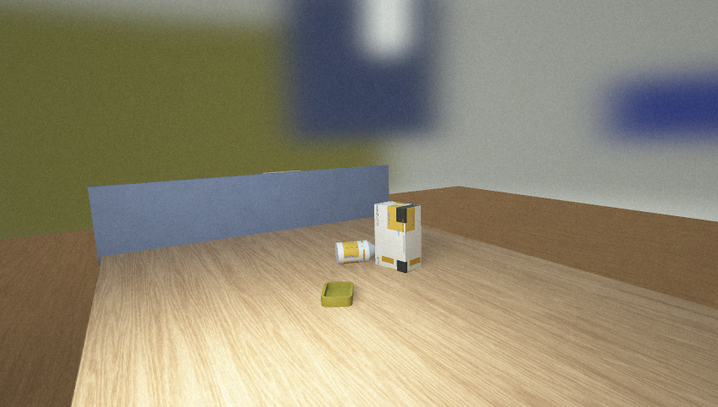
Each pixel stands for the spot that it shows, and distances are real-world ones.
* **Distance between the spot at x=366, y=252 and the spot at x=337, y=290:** 0.213 m
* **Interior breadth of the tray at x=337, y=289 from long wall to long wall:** 0.055 m
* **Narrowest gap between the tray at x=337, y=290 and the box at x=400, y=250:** 0.173 m
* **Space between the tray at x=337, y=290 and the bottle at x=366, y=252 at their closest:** 0.164 m
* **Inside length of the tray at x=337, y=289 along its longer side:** 0.082 m
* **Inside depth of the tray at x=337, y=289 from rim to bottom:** 0.015 m
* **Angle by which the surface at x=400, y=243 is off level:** 90°
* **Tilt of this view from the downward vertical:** 80°
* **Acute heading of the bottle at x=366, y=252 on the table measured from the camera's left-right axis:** 12°
